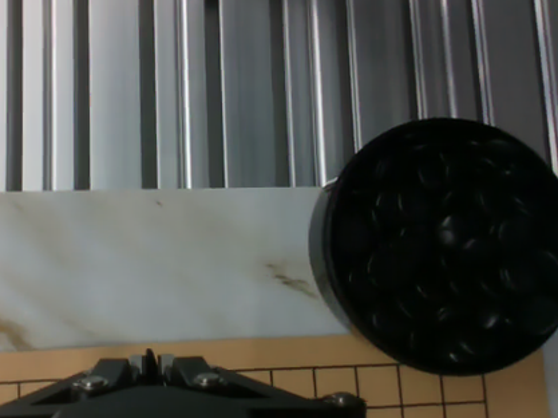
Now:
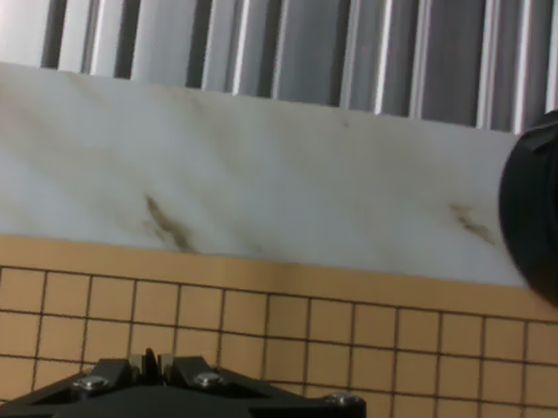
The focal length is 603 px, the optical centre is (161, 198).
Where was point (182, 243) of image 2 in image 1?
[17, 341]
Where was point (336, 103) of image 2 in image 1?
[148, 185]
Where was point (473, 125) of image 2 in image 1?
[279, 185]
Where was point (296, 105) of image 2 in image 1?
[113, 191]
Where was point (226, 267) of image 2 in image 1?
[61, 358]
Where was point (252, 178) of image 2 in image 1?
[77, 269]
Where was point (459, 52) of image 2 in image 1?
[257, 120]
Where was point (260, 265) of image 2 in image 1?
[93, 351]
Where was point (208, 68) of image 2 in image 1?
[24, 172]
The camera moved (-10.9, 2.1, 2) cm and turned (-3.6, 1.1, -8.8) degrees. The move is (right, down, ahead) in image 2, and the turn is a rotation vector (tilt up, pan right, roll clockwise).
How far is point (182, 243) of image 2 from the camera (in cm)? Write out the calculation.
Match in image 1: (17, 341)
Lens distortion: small
Without the rotation = (17, 341) rotated by (3.6, -1.1, 8.8) degrees = (-11, 278)
Shift in x = -11 − 182 = -193 px
Pixels from centre = -11 − 161 = -172 px
Depth = (focal length × move right − pixels from centre × move ahead) / shift = (603 × (-10.9) − (-172) × 2) / (-193) = (-6572.7 − (-344)) / (-193) = -6228.7 / (-193) = 32.3 cm
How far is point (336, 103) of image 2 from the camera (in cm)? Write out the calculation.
Match in image 1: (148, 185)
Lens distortion: small
Without the rotation = (148, 185) rotated by (3.6, -1.1, 8.8) degrees = (141, 144)
Shift in x = 141 − 336 = -195 px
Pixels from centre = 141 − 161 = -20 px
Depth = (focal length × move right − pixels from centre × move ahead) / shift = (603 × (-10.9) − (-20) × 2) / (-195) = (-6572.7 − (-40)) / (-195) = -6532.7 / (-195) = 33.5 cm
